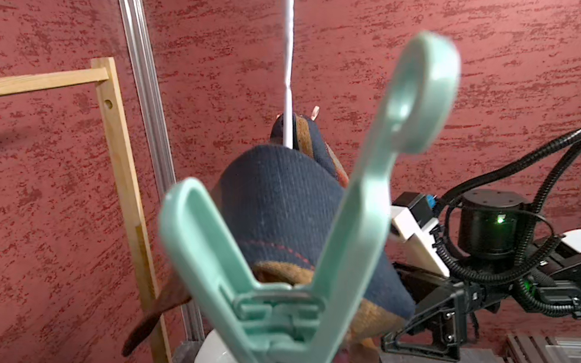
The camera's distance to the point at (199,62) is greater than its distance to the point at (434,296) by 44 centimeters.
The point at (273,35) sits 79 centimeters from the camera.
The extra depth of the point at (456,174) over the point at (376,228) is 73 centimeters.
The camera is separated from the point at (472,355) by 83 centimeters.
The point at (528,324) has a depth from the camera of 86 centimeters.
